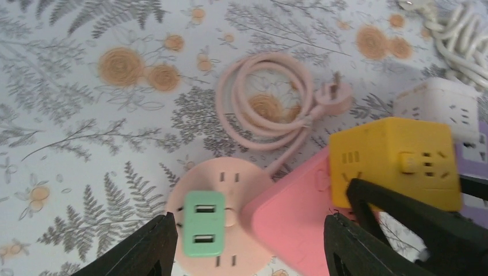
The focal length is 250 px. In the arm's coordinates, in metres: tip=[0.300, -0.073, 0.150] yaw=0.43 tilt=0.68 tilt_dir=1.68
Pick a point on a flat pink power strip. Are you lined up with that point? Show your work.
Flat pink power strip: at (293, 224)
Spot straight below the gripper: (219, 208)
Error right in the image ≈ 0.055 m
Error up in the image ≈ -0.012 m
Image right, in the arm's axes = (cos(yaw), sin(yaw)) = (cos(0.43), sin(0.43)) = (0.909, 0.417)
Image up, in the arm's axes = (-sin(yaw), cos(yaw)) = (-0.417, 0.909)
Move = error right × image right + error up × image up = 0.055 × (0.909, 0.417) + (-0.012) × (-0.417, 0.909) = (0.055, 0.012) m
Goal = tip + move = (0.300, -0.073) + (0.055, 0.012) = (0.355, -0.061) m
Length of the move = √(0.055² + 0.012²) = 0.056 m
Lined up (within 0.02 m)? 0.056 ≥ 0.02, so no
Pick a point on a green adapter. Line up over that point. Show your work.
Green adapter: at (202, 223)
Spot straight below the gripper: (219, 208)
Error right in the image ≈ -0.012 m
Error up in the image ≈ -0.010 m
Image right, in the arm's axes = (cos(yaw), sin(yaw)) = (cos(0.43), sin(0.43)) = (0.909, 0.417)
Image up, in the arm's axes = (-sin(yaw), cos(yaw)) = (-0.417, 0.909)
Move = error right × image right + error up × image up = -0.012 × (0.909, 0.417) + (-0.010) × (-0.417, 0.909) = (-0.007, -0.014) m
Goal = tip + move = (0.300, -0.073) + (-0.007, -0.014) = (0.293, -0.087) m
Length of the move = √((-0.007)² + (-0.014)²) = 0.016 m
Lined up already (within 0.02 m)? 0.016 < 0.02, so yes
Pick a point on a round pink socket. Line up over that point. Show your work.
Round pink socket: at (230, 190)
Spot straight below the gripper: (219, 208)
Error right in the image ≈ 0.010 m
Error up in the image ≈ 0.013 m
Image right, in the arm's axes = (cos(yaw), sin(yaw)) = (cos(0.43), sin(0.43)) = (0.909, 0.417)
Image up, in the arm's axes = (-sin(yaw), cos(yaw)) = (-0.417, 0.909)
Move = error right × image right + error up × image up = 0.010 × (0.909, 0.417) + 0.013 × (-0.417, 0.909) = (0.004, 0.016) m
Goal = tip + move = (0.300, -0.073) + (0.004, 0.016) = (0.304, -0.057) m
Length of the move = √(0.004² + 0.016²) = 0.016 m
Lined up already (within 0.02 m)? 0.016 < 0.02, so yes
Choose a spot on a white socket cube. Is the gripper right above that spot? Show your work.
White socket cube: at (440, 106)
Spot straight below the gripper: (219, 208)
Error right in the image ≈ 0.212 m
Error up in the image ≈ 0.090 m
Image right, in the arm's axes = (cos(yaw), sin(yaw)) = (cos(0.43), sin(0.43)) = (0.909, 0.417)
Image up, in the arm's axes = (-sin(yaw), cos(yaw)) = (-0.417, 0.909)
Move = error right × image right + error up × image up = 0.212 × (0.909, 0.417) + 0.090 × (-0.417, 0.909) = (0.155, 0.170) m
Goal = tip + move = (0.300, -0.073) + (0.155, 0.170) = (0.455, 0.097) m
Length of the move = √(0.155² + 0.170²) = 0.230 m
Lined up (within 0.02 m)? 0.230 ≥ 0.02, so no
